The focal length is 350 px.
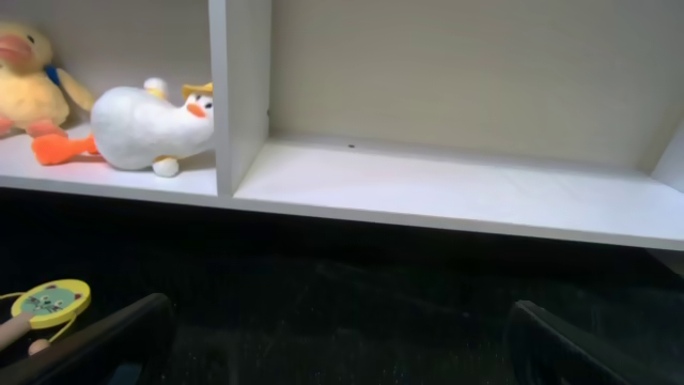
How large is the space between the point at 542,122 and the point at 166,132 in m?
0.447

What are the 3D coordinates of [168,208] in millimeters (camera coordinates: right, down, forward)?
(-226, 16, 459)

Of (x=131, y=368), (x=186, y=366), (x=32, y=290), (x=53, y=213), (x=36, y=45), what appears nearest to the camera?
(x=131, y=368)

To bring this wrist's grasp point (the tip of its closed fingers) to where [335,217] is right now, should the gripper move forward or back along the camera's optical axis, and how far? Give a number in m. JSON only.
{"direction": "forward", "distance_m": 0.215}

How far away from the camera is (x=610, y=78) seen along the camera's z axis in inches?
17.03

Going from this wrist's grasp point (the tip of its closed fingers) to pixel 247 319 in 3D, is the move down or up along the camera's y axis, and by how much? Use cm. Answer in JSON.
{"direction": "down", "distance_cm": 7.4}

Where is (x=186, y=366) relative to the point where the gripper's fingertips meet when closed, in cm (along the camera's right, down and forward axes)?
(-11.6, 9.4, 16.5)

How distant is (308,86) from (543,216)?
301 mm

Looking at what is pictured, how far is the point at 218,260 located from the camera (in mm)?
376

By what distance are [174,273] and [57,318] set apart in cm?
10.2

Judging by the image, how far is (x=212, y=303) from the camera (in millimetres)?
321

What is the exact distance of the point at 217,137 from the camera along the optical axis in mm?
282

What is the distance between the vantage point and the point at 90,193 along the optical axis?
11.86 inches

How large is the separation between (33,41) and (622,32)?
0.653 m

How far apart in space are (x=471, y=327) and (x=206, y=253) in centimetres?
28.1

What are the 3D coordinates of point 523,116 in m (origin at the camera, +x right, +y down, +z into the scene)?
(0.238, -0.104, 0.454)

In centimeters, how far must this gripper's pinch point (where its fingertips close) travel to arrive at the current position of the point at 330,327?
22.6

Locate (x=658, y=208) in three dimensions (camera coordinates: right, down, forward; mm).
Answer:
(348, 13, 380)

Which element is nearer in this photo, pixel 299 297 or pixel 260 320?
pixel 260 320

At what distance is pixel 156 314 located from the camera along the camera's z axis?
87 millimetres

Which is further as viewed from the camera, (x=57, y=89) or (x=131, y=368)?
(x=57, y=89)

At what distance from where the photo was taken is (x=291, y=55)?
42.2 cm

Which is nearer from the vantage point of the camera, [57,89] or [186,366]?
[186,366]

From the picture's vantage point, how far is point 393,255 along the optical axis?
1.360ft

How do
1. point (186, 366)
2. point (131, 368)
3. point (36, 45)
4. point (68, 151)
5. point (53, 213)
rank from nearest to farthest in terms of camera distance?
point (131, 368), point (186, 366), point (68, 151), point (36, 45), point (53, 213)

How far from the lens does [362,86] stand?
0.438m

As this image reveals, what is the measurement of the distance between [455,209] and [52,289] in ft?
1.160
